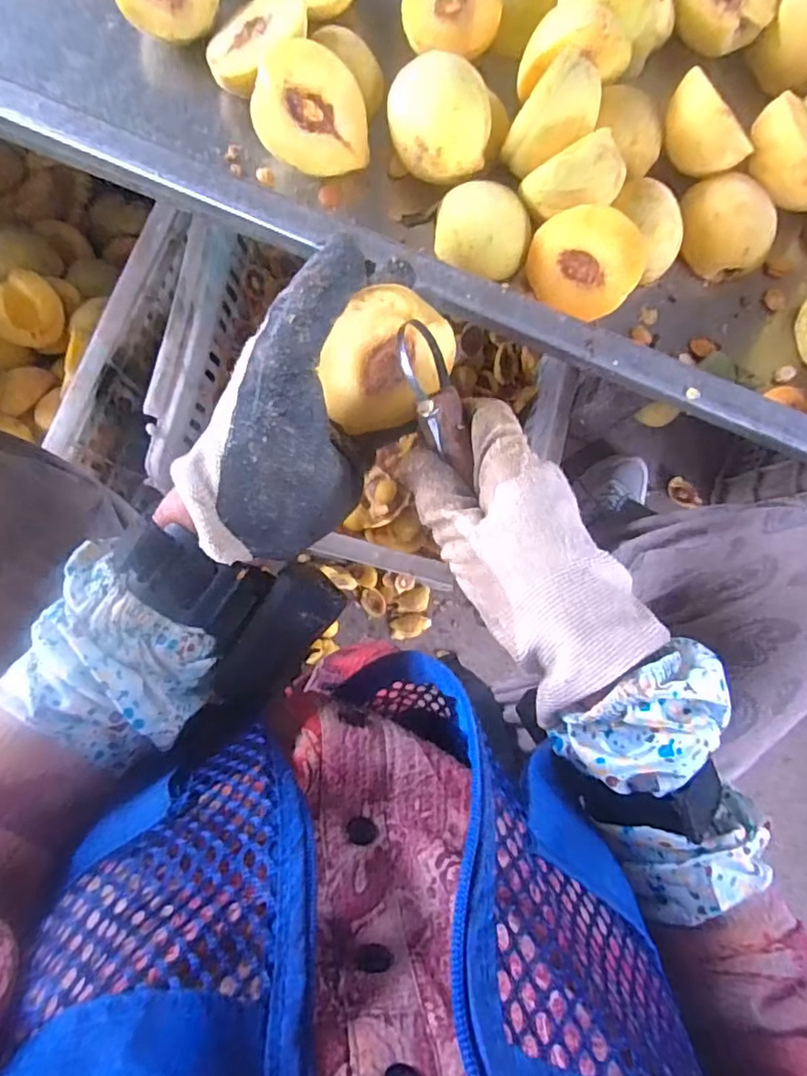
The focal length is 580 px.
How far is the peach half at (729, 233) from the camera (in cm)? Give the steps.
Edges: (720, 174), (720, 280)
Physical size ≈ 7.2 cm
Size in the image = 280 - 174 = 106 px
Depth = focal length × physical size / size in the image = 580 × 7.2 / 106 = 39.4 cm
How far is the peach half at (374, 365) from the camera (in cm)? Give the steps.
Edges: (386, 283), (386, 431)
Physical size ≈ 7.3 cm
Size in the image = 431 - 283 = 148 px
Depth = focal length × physical size / size in the image = 580 × 7.3 / 148 = 28.6 cm
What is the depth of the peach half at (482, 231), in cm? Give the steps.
Edges: (486, 180), (486, 280)
Physical size ≈ 6.6 cm
Size in the image = 280 - 180 = 100 px
Depth = focal length × physical size / size in the image = 580 × 6.6 / 100 = 38.3 cm
